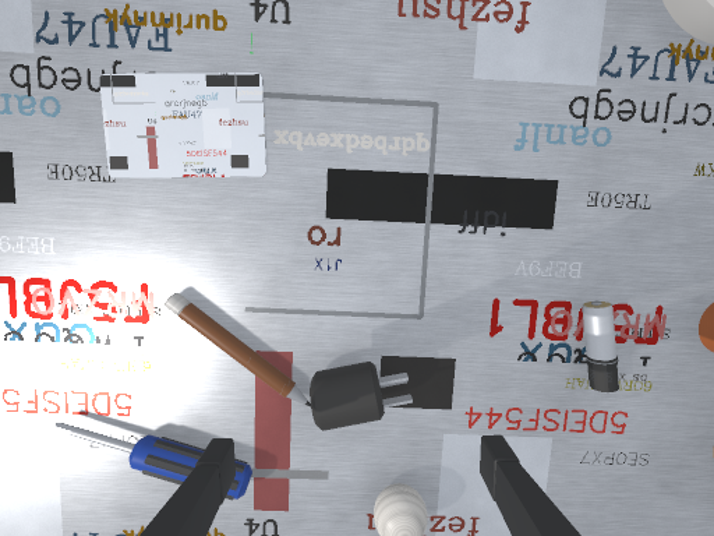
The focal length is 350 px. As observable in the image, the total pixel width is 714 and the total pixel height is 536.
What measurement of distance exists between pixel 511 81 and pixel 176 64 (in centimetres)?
18.0

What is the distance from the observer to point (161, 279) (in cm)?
20.0

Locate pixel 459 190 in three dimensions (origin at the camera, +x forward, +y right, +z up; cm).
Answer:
(19.7, 5.8, 4.3)

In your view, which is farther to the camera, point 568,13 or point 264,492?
point 264,492

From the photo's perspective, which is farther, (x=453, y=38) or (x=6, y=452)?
(x=6, y=452)

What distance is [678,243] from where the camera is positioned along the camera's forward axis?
0.202m

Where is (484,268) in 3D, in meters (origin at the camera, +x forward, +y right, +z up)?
(0.202, 0.074, 0.000)

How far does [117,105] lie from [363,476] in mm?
255

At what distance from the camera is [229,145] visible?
0.626ft

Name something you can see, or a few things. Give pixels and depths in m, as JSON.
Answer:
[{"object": "plug", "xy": [352, 395], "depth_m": 0.176}, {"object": "ball", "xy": [400, 511], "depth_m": 0.191}, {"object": "pen", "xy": [234, 348], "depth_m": 0.196}, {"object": "battery", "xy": [600, 346], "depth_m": 0.196}, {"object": "screwdriver", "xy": [162, 457], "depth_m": 0.196}, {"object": "card", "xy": [184, 124], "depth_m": 0.189}]

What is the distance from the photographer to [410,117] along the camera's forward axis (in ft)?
0.628

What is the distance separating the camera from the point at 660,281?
20.5 centimetres

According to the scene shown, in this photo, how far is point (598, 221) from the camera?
7.88 inches

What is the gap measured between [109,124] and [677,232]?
0.323 m

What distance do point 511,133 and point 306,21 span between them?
0.125m

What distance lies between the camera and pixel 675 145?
0.196 metres

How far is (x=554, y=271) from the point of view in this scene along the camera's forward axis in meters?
0.203

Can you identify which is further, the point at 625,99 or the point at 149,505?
the point at 149,505
